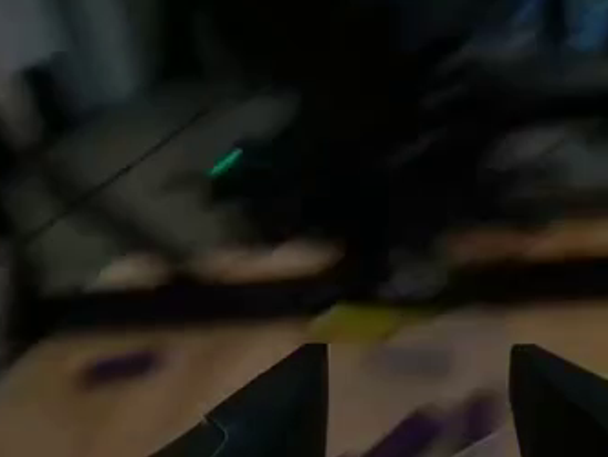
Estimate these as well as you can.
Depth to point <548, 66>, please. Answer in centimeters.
approx. 95.2 centimeters

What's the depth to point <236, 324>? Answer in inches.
approx. 25.2 inches

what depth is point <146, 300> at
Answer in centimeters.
approx. 68.8 centimeters

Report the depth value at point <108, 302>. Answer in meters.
approx. 0.698 meters

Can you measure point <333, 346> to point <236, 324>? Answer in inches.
approx. 4.7 inches

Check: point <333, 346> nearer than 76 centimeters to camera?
yes

